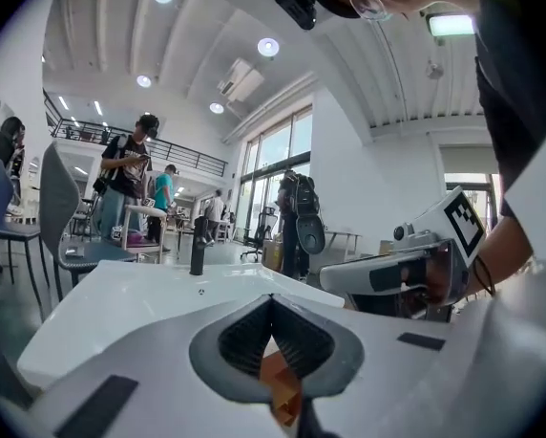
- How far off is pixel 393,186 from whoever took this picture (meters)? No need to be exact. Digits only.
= 1.80
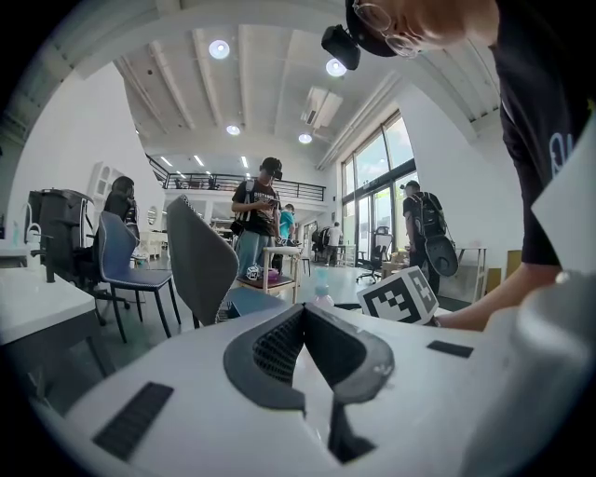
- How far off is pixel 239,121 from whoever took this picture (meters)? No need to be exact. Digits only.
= 4.82
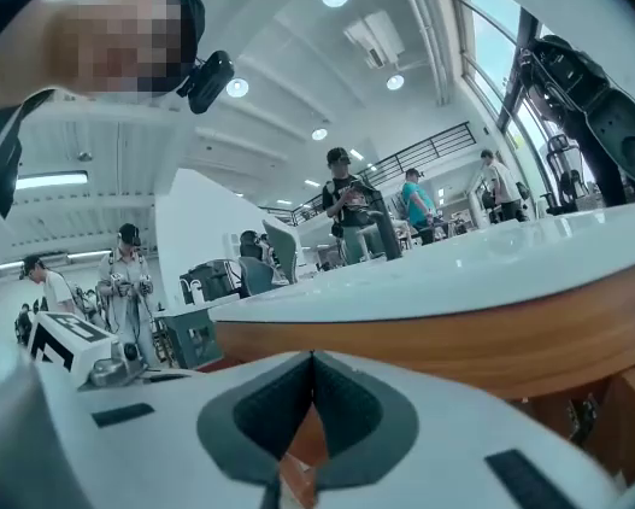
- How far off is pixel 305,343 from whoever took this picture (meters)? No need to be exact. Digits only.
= 0.18
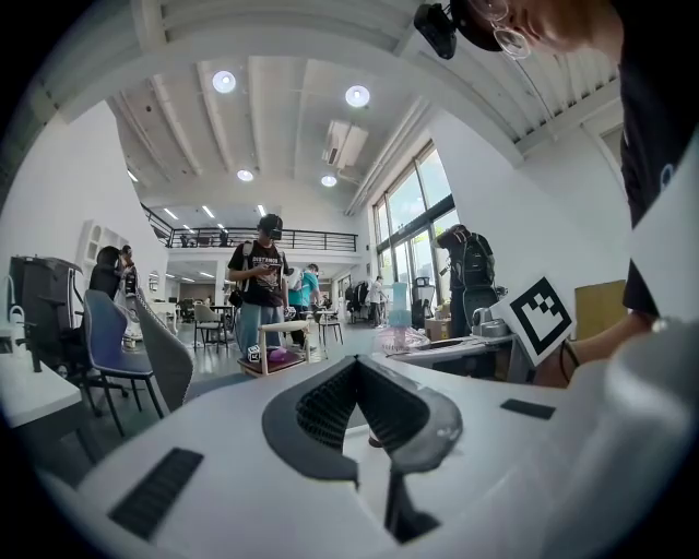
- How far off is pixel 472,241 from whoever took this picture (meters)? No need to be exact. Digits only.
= 1.21
